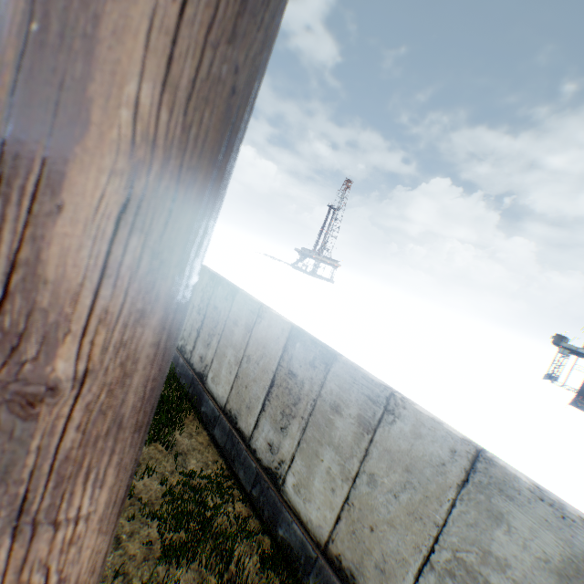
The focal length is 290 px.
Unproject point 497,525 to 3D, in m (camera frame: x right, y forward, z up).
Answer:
(2.33, 3.30, -2.64)

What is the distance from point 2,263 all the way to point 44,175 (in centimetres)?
7

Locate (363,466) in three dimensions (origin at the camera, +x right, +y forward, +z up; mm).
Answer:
(1113, 4539, -2716)

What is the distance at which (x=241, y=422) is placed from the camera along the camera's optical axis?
6832mm

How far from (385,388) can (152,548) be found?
15.0 ft

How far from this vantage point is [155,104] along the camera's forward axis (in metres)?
0.22

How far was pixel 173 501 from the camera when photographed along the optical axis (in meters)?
5.57

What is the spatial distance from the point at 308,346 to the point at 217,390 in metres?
3.42

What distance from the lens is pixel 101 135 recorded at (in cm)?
21

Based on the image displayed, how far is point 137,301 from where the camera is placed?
26 cm

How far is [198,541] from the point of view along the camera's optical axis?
502 cm

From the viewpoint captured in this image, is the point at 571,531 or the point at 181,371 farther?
the point at 181,371

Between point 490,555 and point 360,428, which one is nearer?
point 490,555

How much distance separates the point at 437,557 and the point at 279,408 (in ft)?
10.8

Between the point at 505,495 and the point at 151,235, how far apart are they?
4.61 metres

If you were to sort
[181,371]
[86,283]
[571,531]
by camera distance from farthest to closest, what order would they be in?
[181,371] → [571,531] → [86,283]

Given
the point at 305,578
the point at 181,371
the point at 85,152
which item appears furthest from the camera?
the point at 181,371

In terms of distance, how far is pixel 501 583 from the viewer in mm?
3197

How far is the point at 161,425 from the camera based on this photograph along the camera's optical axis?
7.41 meters

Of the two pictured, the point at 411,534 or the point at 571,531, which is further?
the point at 411,534

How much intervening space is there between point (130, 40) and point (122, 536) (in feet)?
22.0

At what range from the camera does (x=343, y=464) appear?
189 inches

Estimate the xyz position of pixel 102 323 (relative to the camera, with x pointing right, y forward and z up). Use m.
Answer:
(-0.16, 0.24, -0.03)
